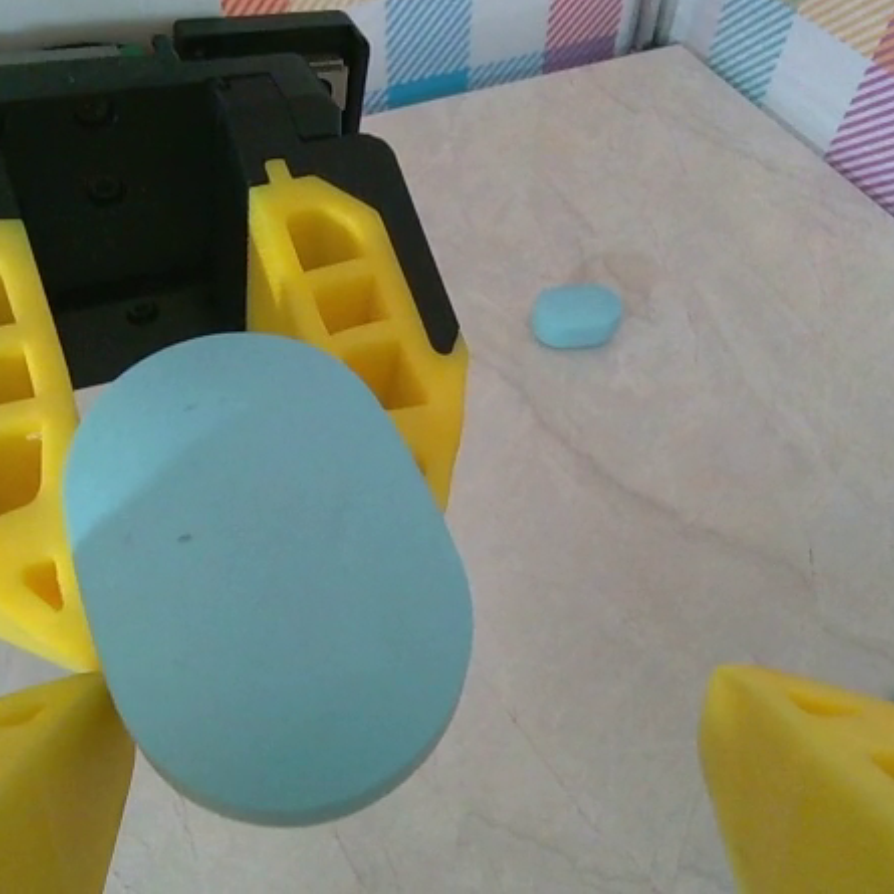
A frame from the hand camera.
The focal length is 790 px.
In the tool frame, what's the up/down move from the current aim to the case (centimeters)?
=> up 2.1
What's the horizontal offset of the case from the tool tip in this view (centimeters)?
=> left 1.5
